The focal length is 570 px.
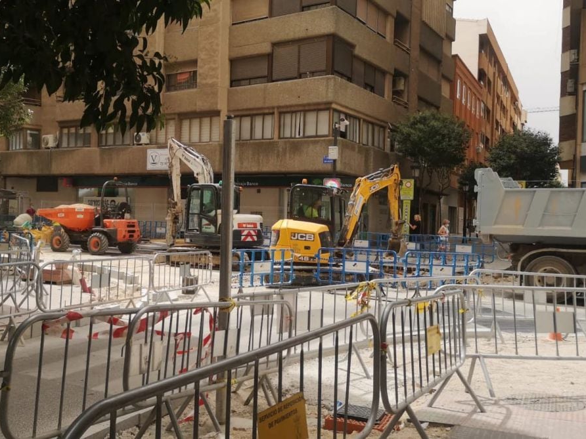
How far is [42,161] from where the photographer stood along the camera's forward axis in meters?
39.8

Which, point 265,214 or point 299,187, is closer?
point 299,187

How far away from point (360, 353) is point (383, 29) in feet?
97.9

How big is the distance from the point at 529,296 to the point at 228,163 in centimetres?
531

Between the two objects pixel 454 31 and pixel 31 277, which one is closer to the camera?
pixel 31 277

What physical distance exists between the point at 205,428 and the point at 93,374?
2195mm

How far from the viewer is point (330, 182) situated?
19860 millimetres

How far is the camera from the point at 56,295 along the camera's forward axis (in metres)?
10.9

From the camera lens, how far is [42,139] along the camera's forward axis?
131 feet

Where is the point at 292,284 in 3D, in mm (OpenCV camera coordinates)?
(-8, 1720, 15087)

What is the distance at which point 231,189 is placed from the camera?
4.66 meters

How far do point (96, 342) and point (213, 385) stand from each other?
3.32 meters

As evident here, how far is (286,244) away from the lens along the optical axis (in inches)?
621

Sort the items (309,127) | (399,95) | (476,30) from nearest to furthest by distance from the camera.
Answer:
(309,127), (399,95), (476,30)

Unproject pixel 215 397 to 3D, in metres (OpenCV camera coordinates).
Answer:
(-0.69, 1.59, 5.11)

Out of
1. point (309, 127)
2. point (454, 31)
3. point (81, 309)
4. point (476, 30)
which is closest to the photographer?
point (81, 309)

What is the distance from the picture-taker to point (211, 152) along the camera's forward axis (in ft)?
107

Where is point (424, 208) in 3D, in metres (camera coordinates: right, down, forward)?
(8.86, -0.75, 38.23)

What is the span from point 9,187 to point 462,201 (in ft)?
118

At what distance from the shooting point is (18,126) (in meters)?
21.8

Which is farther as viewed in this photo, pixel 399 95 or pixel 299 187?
pixel 399 95

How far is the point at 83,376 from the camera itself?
20.2 ft

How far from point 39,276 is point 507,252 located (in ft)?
34.8
